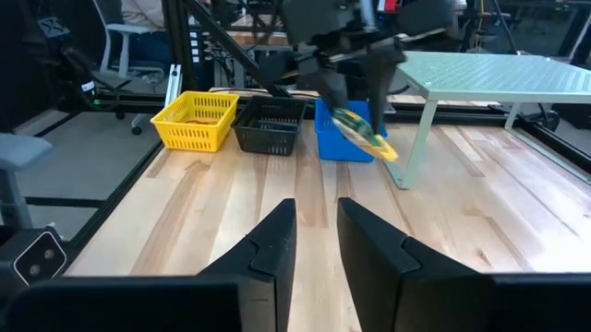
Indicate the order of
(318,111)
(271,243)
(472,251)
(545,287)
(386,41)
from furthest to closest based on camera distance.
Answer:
(318,111) > (472,251) > (386,41) > (271,243) > (545,287)

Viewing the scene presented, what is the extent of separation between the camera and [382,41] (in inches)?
10.37

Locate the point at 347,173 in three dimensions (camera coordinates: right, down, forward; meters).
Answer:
(0.084, 0.016, 0.472)

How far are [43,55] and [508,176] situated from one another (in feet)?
2.866

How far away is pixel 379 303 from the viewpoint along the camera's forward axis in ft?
0.235

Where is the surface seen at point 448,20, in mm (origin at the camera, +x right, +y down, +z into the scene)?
(116, -108, 225)

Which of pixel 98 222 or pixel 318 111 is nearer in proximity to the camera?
pixel 98 222

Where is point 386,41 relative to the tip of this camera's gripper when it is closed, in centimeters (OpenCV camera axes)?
(7.0, -12.5, 15.3)

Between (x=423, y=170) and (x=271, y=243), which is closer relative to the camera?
(x=271, y=243)

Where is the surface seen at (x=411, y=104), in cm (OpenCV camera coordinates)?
(27.0, -13.6, 69.0)

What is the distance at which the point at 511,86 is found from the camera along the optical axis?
0.388m

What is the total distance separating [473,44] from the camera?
3685 millimetres

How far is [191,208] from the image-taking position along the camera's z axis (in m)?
0.389

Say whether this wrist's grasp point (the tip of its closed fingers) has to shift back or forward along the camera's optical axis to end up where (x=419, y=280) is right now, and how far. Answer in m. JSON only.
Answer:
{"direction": "back", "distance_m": 0.053}

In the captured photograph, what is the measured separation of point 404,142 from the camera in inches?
22.30

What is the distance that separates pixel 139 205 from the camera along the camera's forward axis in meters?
0.392

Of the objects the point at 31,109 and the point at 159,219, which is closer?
the point at 159,219

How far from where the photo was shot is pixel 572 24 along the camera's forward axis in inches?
153.79

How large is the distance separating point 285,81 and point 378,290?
10.95 inches

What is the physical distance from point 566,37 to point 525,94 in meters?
5.150

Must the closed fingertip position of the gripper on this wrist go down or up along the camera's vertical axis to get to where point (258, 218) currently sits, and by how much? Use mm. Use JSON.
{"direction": "down", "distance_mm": 50}

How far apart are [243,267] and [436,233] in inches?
14.29

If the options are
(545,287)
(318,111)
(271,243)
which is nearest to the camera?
(545,287)

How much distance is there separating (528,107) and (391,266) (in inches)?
29.90

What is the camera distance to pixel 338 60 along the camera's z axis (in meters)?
0.292

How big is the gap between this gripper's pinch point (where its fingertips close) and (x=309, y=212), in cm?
28.7

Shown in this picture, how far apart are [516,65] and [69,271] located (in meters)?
0.682
